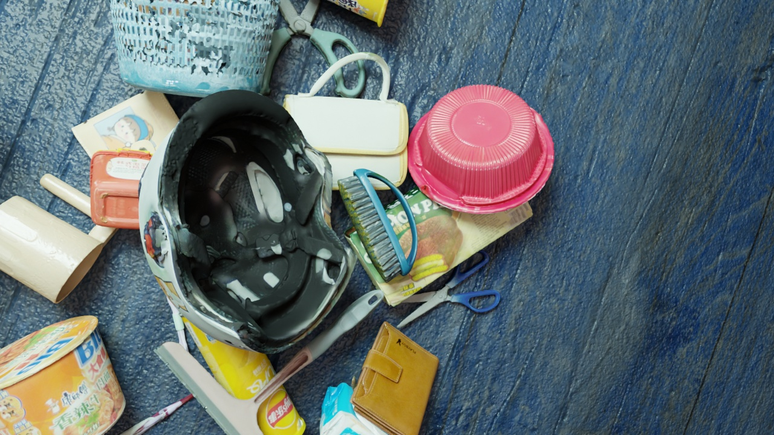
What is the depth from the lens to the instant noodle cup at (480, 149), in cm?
71.0
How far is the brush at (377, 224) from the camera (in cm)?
68.0
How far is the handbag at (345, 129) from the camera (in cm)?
71.2
